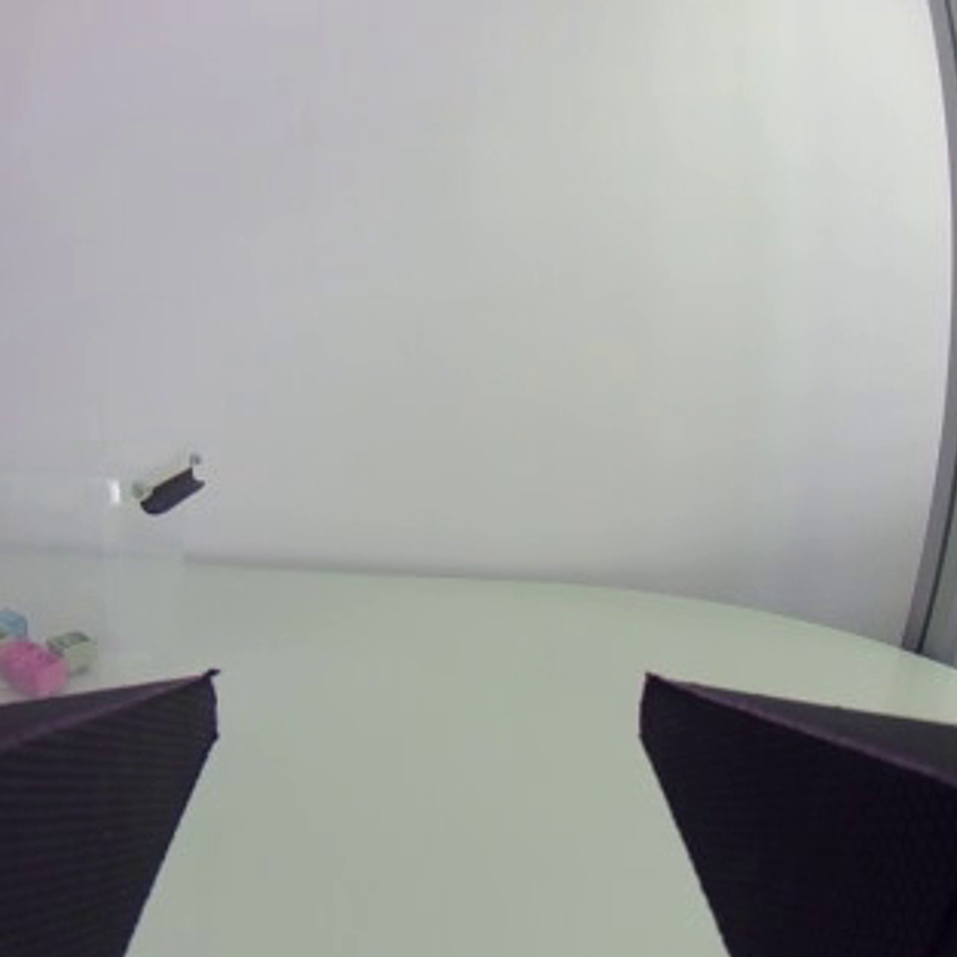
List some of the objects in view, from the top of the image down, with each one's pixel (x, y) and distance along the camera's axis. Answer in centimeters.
green cube: [77, 652], 39.7 cm
pink cube: [44, 674], 40.2 cm

